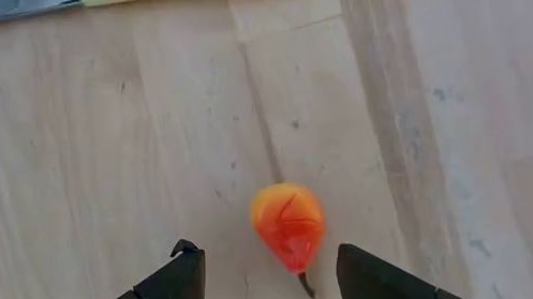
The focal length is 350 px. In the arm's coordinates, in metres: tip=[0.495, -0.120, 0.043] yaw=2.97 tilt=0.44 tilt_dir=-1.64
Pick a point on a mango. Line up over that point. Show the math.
Mango: at (290, 224)
Going straight down, the gripper lands at: (267, 252)
Error right in the image ~ 0.007 m
Error up in the image ~ 0.010 m
Image right, in the arm's axes = (cos(yaw), sin(yaw)) = (cos(2.97), sin(2.97)) = (-0.985, 0.171)
Image up, in the arm's axes = (-sin(yaw), cos(yaw)) = (-0.171, -0.985)
Move = error right * image right + error up * image up = 0.007 * (-0.985, 0.171) + 0.010 * (-0.171, -0.985) = (-0.009, -0.009) m
Target = tip + move = (0.495, -0.120) + (-0.009, -0.009) = (0.486, -0.129) m
Distance to move = sqrt((-0.009)**2 + (-0.009)**2) = 0.013 m
Lined up before moving (within 0.02 m)? 0.013 < 0.02, so yes
